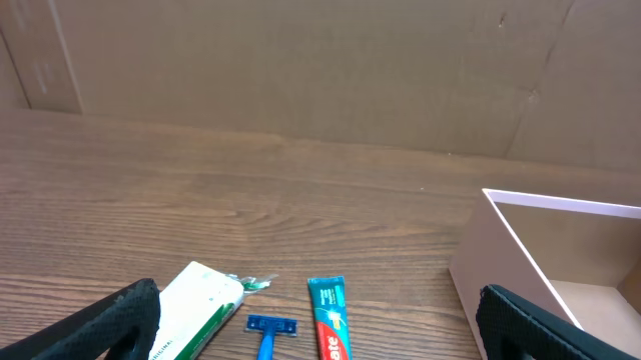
Input: What vertical offset, in the gripper frame, lies between the blue razor @ (270, 325) and the gripper's approach axis?
Output: down: 14.7 centimeters
Input: I'm aiming for the blue razor @ (270, 325): left or right from here?
Output: left
Input: Sideways, where's the toothpaste tube @ (326, 288) compared to the fingertips?
Output: right: 0.4 centimeters
